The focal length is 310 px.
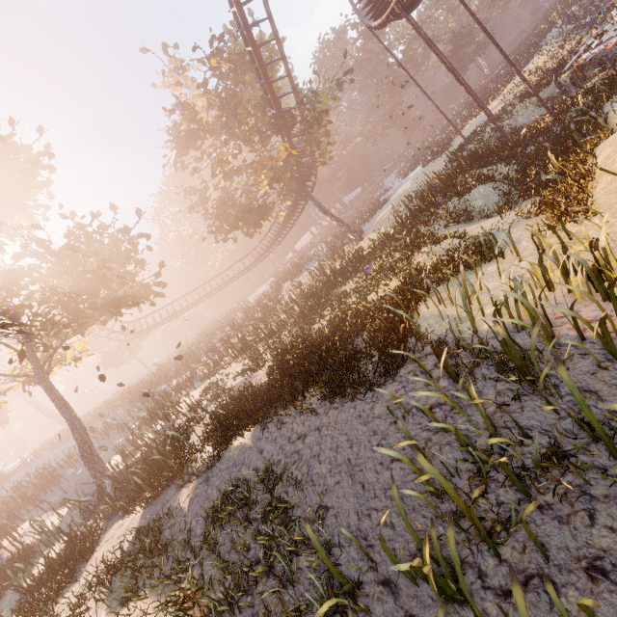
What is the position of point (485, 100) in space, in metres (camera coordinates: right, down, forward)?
(18.39, -21.59, 32.06)

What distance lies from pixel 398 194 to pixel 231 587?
36.8m

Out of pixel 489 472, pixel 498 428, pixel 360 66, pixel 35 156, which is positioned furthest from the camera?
pixel 360 66

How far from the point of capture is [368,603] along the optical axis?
11.0 feet

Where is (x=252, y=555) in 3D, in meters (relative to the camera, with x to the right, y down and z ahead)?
(-0.93, 4.09, 5.10)

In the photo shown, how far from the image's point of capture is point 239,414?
34.6ft

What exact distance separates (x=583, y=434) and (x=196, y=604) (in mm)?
6142

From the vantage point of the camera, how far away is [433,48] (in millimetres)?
15367

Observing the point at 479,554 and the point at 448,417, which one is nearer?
the point at 479,554

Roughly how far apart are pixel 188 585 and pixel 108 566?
3.74 meters

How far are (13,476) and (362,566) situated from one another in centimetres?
4293

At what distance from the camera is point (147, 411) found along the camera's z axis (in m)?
18.8

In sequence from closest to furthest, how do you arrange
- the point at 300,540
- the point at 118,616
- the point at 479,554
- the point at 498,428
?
the point at 479,554 → the point at 498,428 → the point at 300,540 → the point at 118,616

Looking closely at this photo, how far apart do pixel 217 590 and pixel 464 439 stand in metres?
4.63

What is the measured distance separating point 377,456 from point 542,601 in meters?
2.66

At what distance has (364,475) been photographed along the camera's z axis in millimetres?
4895

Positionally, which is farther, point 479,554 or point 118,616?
point 118,616

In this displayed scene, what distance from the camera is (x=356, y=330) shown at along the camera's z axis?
10219mm

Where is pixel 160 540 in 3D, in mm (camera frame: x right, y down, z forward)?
(-3558, 5575, 7418)

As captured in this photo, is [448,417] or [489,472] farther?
[448,417]

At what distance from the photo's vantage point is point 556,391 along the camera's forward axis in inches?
145

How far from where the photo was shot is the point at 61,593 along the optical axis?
761cm

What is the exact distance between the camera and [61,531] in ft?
32.6
